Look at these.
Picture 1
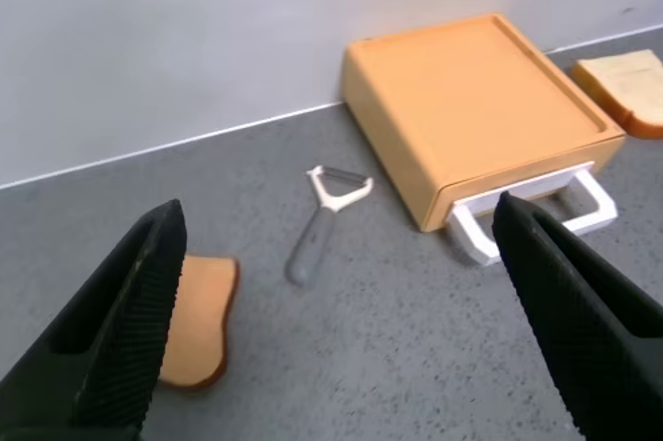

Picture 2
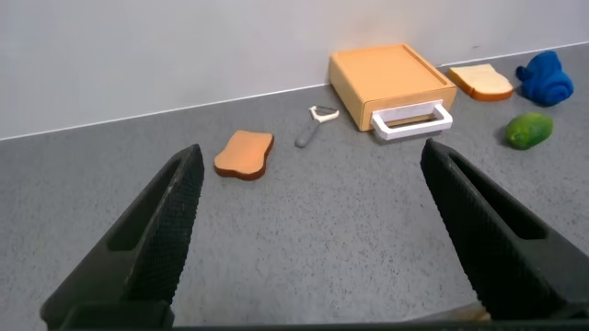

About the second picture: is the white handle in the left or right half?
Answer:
right
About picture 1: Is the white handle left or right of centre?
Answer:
right
